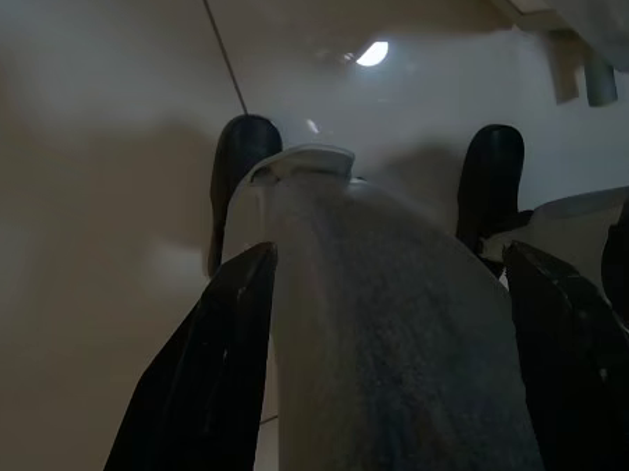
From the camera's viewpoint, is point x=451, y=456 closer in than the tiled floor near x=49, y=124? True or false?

true

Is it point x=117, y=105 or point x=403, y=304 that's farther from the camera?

point x=117, y=105

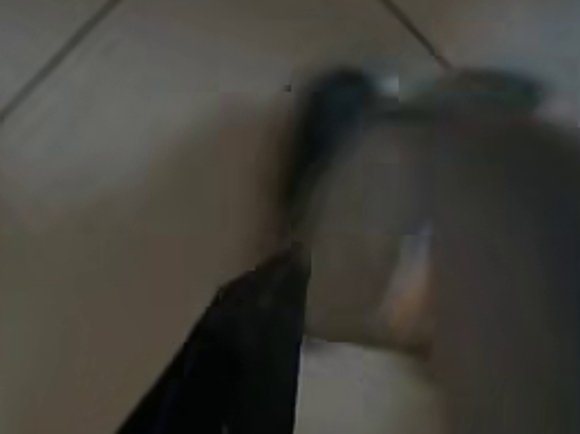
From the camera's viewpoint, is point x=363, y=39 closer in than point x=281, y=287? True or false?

false

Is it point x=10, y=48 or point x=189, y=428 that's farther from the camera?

point x=10, y=48

